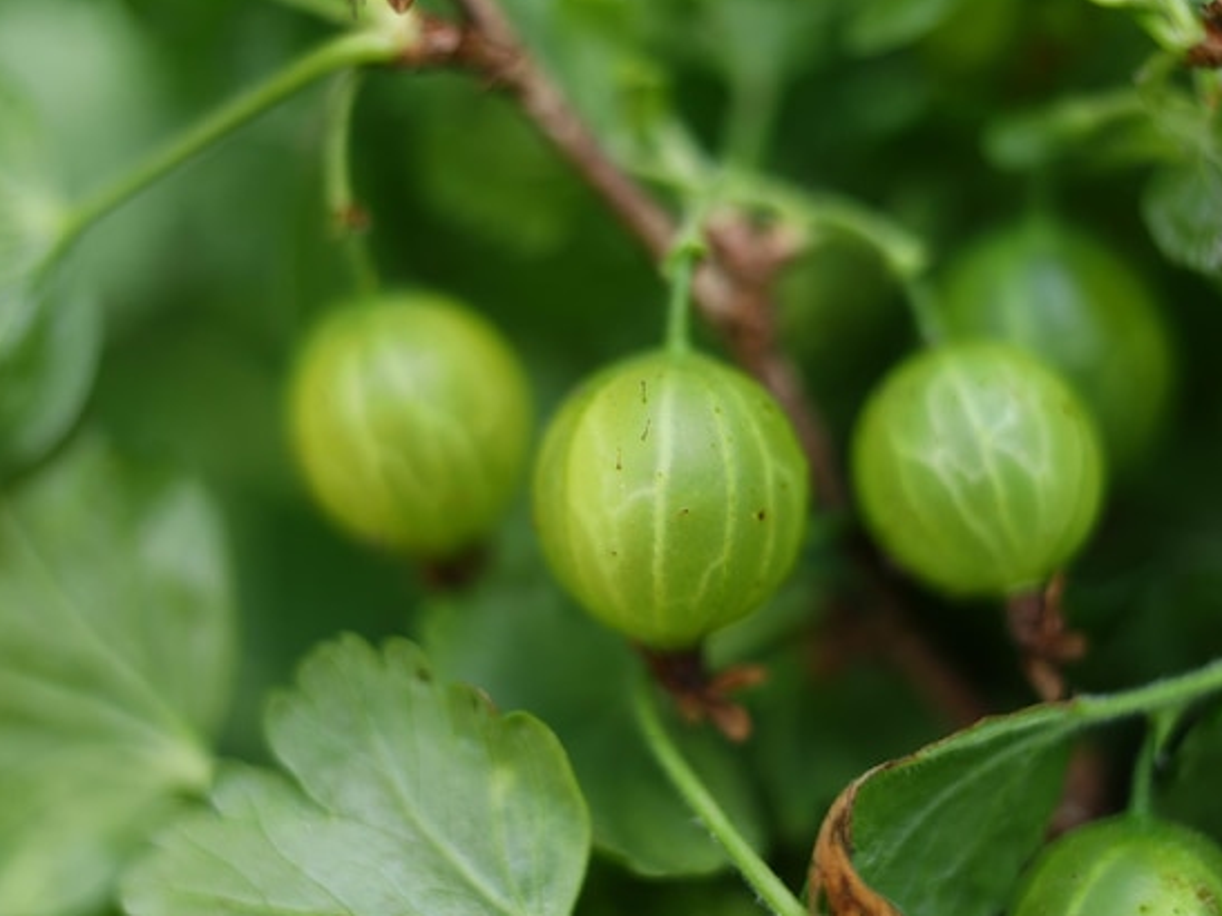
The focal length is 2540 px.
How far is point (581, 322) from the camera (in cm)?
18.5
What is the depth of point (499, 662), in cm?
15.7
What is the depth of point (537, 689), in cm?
15.6
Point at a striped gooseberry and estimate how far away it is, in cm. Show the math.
Pixel: (671, 497)
Edges: (669, 649), (673, 351)
Span in the image = √((673 − 669)² + (649 − 351)²) = 298 px
Actual span ≈ 1.6 cm
Distance = focal length × actual span ÷ span in the image = 2540 × 1.6 ÷ 298 = 13.6 cm
